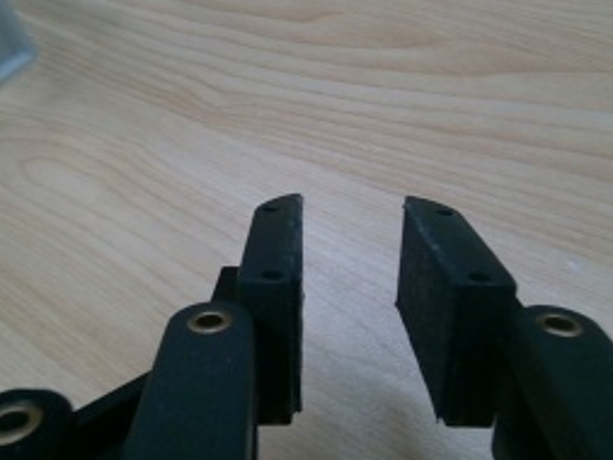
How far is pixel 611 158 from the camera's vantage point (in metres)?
0.167

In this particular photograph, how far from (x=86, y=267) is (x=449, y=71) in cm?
14.8

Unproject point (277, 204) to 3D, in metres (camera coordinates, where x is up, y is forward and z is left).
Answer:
(0.005, 0.100, 0.005)

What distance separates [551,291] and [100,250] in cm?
13.4

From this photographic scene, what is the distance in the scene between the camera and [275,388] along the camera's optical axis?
0.079 meters

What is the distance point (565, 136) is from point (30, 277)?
179mm

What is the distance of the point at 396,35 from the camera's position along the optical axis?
0.220m

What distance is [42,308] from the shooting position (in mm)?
156

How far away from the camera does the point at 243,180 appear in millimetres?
179

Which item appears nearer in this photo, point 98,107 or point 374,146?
point 374,146

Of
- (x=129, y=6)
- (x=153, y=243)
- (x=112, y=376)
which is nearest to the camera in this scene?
(x=112, y=376)

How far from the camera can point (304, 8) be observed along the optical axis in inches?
9.47

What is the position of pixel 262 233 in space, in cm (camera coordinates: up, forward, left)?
(-0.1, 8.8, 0.7)

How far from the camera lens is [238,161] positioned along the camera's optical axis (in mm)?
185

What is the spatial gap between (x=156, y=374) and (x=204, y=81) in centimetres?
17.4

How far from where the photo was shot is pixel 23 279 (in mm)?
164

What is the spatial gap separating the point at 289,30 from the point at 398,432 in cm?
17.5

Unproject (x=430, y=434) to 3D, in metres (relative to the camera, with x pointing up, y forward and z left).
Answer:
(-0.048, 0.124, -0.029)

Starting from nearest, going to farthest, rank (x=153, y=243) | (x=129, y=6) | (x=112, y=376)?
(x=112, y=376) → (x=153, y=243) → (x=129, y=6)

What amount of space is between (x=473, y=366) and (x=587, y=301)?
3.17 inches

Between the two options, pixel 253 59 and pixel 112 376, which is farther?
pixel 253 59

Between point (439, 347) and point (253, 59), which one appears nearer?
point (439, 347)

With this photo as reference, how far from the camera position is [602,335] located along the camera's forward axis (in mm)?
67
